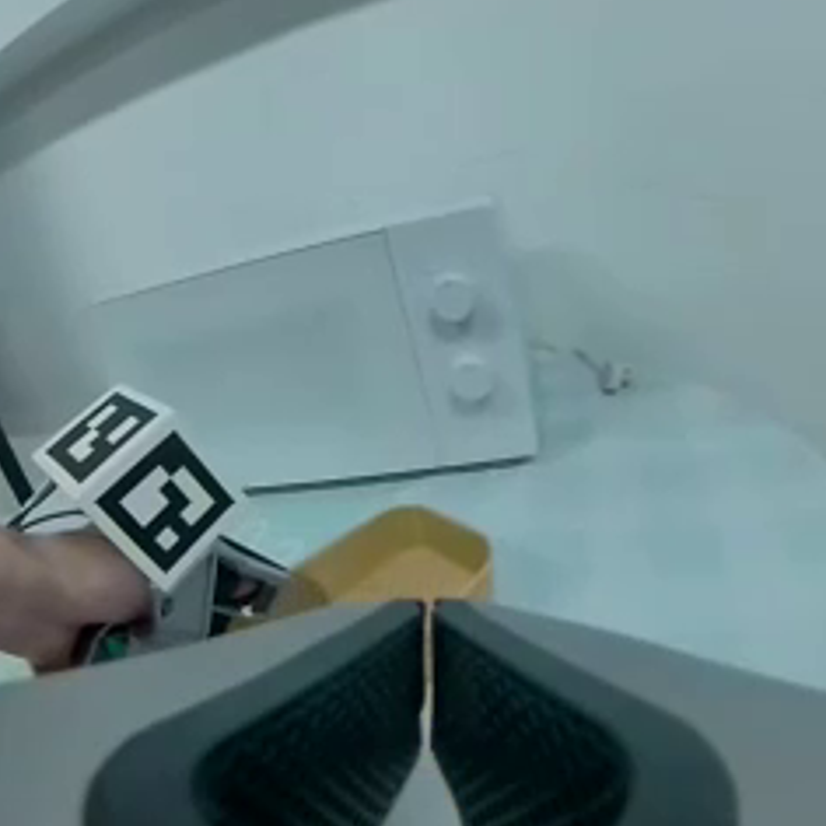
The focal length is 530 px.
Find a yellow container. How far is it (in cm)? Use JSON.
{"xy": [411, 554], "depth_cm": 40.3}
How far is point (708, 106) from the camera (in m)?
0.651
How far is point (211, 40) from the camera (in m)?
0.763
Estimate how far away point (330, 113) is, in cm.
76.9
